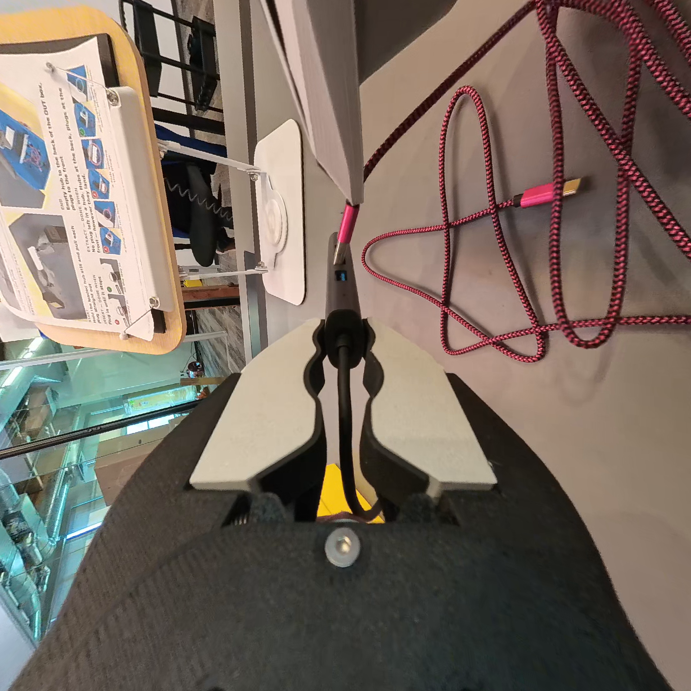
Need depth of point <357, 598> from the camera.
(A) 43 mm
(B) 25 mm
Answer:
(A) 43 mm
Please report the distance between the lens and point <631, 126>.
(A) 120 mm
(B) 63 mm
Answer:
(A) 120 mm
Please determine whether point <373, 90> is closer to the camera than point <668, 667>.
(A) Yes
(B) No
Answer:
(B) No
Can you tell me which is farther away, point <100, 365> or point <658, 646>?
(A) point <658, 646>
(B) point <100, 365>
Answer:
(B) point <100, 365>
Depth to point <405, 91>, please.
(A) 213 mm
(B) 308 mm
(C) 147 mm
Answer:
(A) 213 mm
